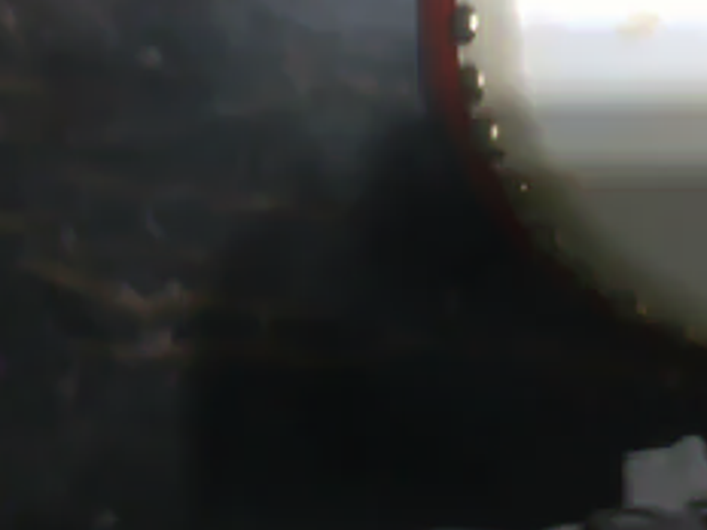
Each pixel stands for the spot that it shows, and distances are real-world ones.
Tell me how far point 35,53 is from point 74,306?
0.08m

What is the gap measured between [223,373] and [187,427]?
0.070 feet

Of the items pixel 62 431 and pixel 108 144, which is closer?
pixel 108 144

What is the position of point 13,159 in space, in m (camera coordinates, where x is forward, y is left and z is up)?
(0.422, 0.097, 0.031)

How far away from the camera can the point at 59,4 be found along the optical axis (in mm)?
407

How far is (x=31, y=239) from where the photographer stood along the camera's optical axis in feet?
1.41

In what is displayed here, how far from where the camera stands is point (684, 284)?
0.30 metres

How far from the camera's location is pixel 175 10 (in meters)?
0.41

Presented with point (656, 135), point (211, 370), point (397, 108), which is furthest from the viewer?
point (211, 370)

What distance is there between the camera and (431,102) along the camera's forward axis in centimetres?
40.8

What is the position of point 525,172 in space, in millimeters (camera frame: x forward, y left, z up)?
(300, -37, 20)

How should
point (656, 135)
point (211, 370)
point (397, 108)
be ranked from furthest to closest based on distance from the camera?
point (211, 370) > point (397, 108) > point (656, 135)

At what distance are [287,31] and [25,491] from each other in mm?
165

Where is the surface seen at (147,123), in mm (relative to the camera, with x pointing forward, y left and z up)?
(416, 59, 42)

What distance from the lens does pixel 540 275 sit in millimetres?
423

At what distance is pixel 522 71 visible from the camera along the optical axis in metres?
0.29

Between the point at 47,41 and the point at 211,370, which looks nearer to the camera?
the point at 47,41

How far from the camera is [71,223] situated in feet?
1.40

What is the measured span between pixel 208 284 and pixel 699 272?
174mm

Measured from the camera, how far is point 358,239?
0.42 meters

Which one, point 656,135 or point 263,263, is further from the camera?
point 263,263

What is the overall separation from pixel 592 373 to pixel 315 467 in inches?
3.61

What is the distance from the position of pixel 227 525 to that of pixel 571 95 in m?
0.22
